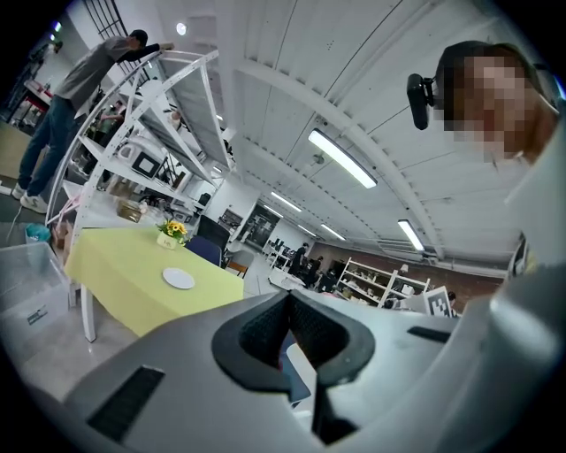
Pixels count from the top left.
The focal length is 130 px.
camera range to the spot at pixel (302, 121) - 1.77 m
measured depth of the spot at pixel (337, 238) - 4.88 m
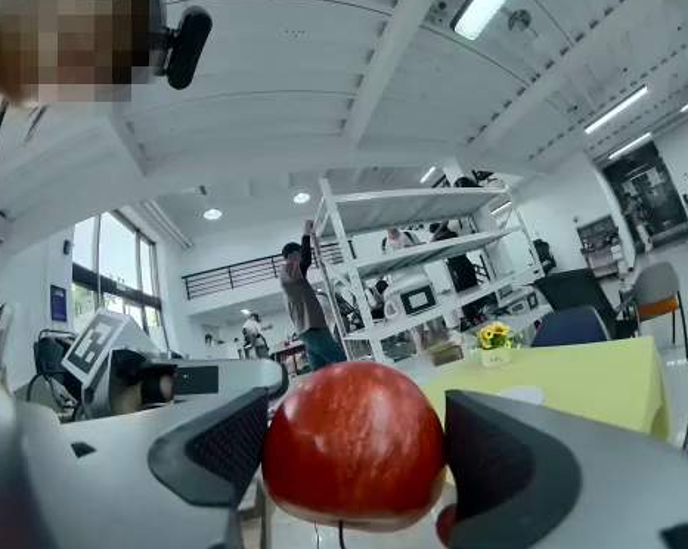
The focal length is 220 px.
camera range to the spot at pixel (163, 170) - 1.61 m
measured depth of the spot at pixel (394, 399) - 0.07 m
